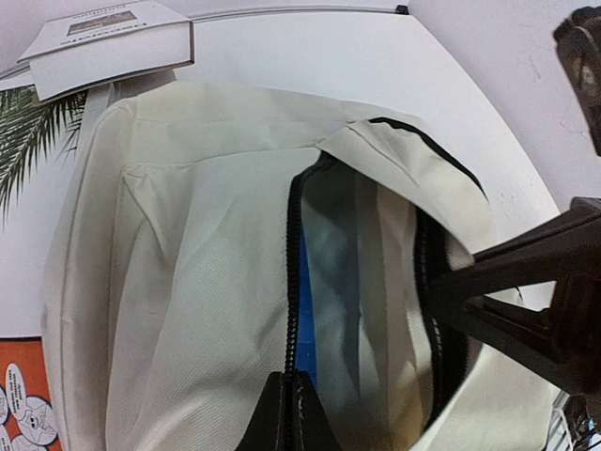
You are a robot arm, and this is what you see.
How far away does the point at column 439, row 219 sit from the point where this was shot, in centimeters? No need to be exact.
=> 13cm.
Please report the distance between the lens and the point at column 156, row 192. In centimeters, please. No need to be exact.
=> 20cm.
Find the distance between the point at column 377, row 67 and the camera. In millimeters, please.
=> 427mm.
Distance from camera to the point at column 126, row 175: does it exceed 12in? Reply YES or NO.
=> NO.
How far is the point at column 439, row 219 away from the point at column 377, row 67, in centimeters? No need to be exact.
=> 38cm.
